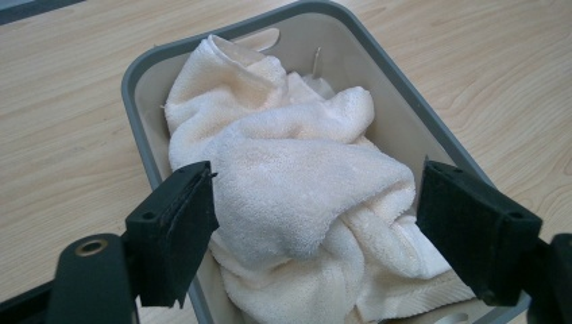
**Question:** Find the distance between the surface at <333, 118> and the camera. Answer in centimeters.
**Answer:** 24.2

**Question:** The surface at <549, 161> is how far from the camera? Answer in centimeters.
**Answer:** 29.7

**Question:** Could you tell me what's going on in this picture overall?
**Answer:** A crumpled cream towel lies inside a beige plastic bin with a grey rim. The bin rests on a light wood-grain surface. Two black gripper fingers reach in from the left and right, spread apart above the bin.

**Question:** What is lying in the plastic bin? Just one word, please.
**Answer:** Towel

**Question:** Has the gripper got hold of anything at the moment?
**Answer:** No, its jaws are open

